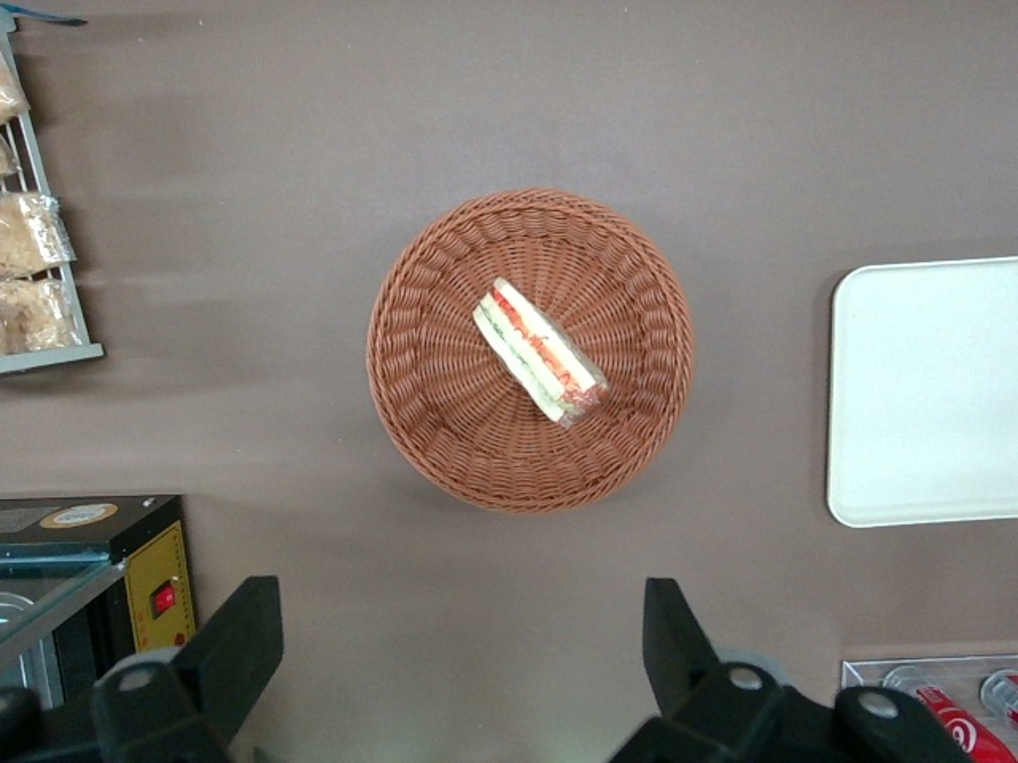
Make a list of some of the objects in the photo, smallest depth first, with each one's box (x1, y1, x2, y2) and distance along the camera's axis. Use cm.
1. wrapped sandwich: [472, 278, 608, 428], 49.6 cm
2. gray metal rack: [0, 8, 103, 374], 53.9 cm
3. packaged bread: [0, 192, 73, 278], 55.3 cm
4. packaged bread: [0, 278, 83, 354], 56.4 cm
5. brown wicker basket: [367, 189, 694, 513], 60.4 cm
6. white rectangular tray: [827, 258, 1018, 526], 60.8 cm
7. red soda can: [883, 666, 1018, 763], 61.5 cm

